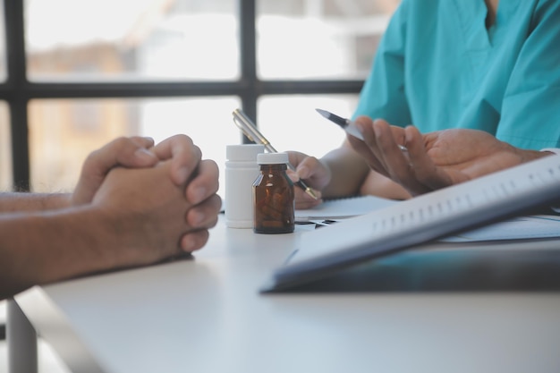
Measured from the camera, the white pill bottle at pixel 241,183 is 118.2 cm away.
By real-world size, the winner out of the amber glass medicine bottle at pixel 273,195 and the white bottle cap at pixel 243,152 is the amber glass medicine bottle.
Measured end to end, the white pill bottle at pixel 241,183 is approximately 9.3 cm.
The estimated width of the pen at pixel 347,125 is 1.2 cm.
